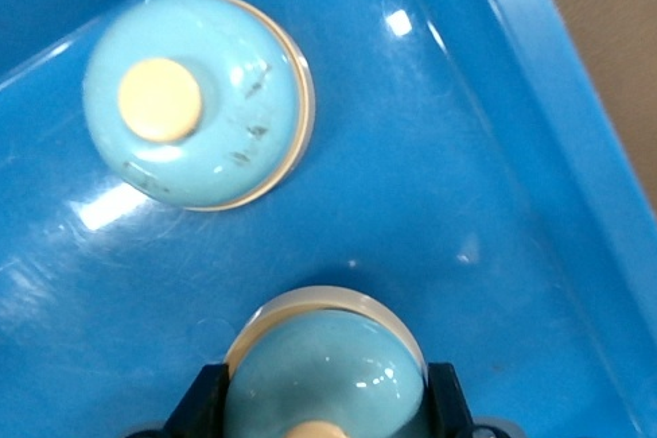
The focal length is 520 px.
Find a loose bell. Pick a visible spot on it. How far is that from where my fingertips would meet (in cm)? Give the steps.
Where the fingertips would meet: pixel (327, 386), depth ≈ 16.4 cm
Loose bell: pixel (197, 99), depth ≈ 12.3 cm
Ahead = object depth - fingertip depth = 12.3 - 16.4 = -4.1 cm
Right of the fingertips ≈ -2.8 cm
Down from the fingertips ≈ -8.3 cm
Total distance = √(ahead² + right² + down²) = √((-4.1)² + (-2.8)² + (-8.3)²) = 9.7 cm
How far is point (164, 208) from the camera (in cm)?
17.2
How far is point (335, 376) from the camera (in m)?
0.13
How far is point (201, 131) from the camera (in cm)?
12.8
